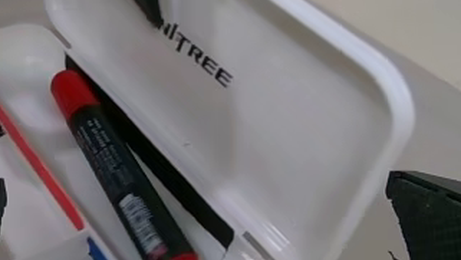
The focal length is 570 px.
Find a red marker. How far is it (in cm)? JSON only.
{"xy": [168, 256], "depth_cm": 20.0}
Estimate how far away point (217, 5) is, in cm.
19.1
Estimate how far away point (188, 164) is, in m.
0.231
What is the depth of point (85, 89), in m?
0.258
